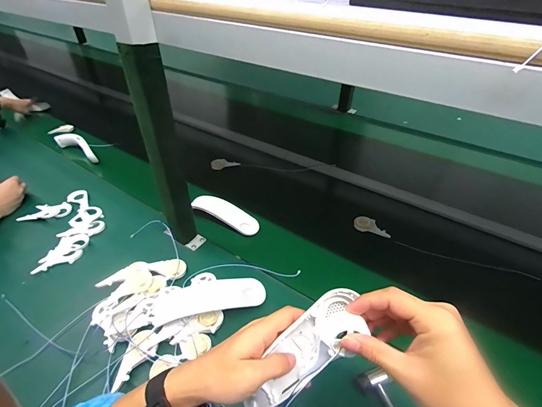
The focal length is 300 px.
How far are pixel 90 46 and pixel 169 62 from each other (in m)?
1.045

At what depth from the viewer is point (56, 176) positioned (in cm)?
100.0

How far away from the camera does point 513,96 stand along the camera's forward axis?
0.237 meters

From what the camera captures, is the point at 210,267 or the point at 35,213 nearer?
the point at 210,267

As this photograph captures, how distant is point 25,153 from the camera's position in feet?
3.284

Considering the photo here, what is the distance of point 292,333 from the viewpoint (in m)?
0.308

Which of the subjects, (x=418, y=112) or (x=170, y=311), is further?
(x=418, y=112)

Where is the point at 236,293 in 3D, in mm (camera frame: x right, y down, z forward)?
(-63, 166, 545)

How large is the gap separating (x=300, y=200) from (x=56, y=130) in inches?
35.40

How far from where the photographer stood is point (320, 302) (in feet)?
0.974

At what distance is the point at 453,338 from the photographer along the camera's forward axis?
219 mm

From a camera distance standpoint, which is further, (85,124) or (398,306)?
(85,124)

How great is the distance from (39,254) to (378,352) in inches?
27.04

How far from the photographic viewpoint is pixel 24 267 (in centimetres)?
59.2

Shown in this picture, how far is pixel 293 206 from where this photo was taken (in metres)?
0.975

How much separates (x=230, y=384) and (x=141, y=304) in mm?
310

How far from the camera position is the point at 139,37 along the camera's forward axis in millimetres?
406

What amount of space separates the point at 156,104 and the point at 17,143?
887 millimetres

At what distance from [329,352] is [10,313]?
0.595 meters

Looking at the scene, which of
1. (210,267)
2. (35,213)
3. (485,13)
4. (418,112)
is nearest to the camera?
(485,13)

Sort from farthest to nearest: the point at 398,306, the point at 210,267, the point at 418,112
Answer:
the point at 418,112 > the point at 210,267 > the point at 398,306

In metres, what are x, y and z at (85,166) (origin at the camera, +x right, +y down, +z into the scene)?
(-0.655, -0.131, 1.042)

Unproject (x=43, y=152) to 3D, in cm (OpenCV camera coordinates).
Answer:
(-79.1, -17.8, 102.6)
